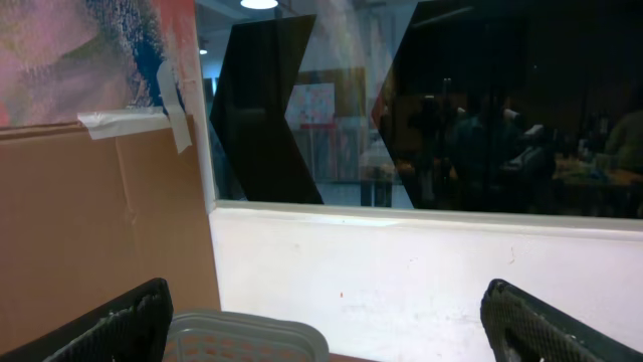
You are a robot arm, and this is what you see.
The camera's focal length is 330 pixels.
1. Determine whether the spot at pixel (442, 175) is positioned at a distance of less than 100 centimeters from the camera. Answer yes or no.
yes
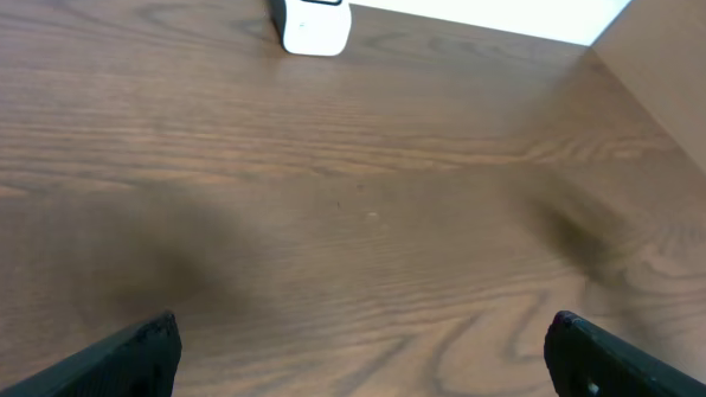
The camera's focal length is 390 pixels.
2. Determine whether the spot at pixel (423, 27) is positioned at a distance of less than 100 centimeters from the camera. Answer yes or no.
yes
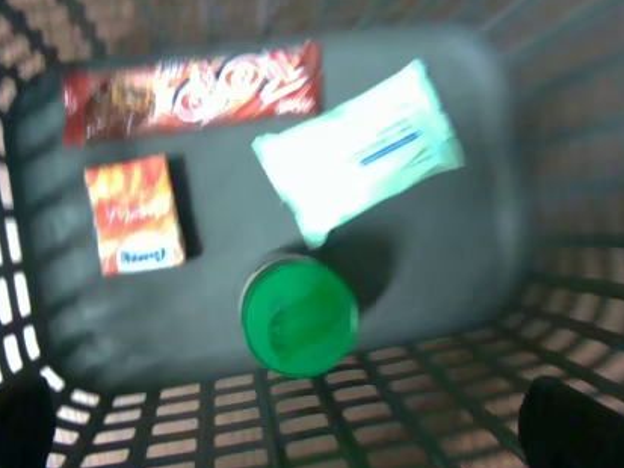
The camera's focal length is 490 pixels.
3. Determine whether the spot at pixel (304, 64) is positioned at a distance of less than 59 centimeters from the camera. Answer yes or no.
yes
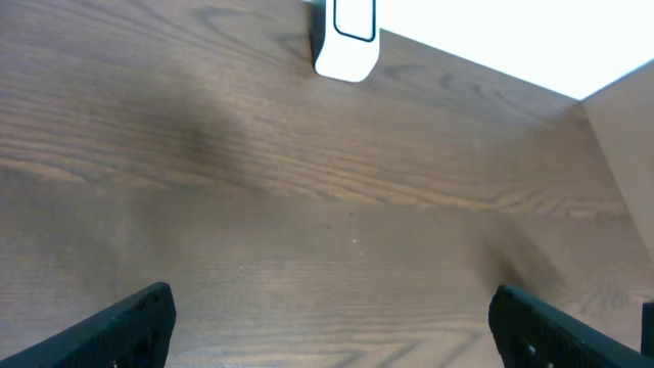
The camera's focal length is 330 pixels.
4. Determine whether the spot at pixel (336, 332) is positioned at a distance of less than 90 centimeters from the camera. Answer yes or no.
yes
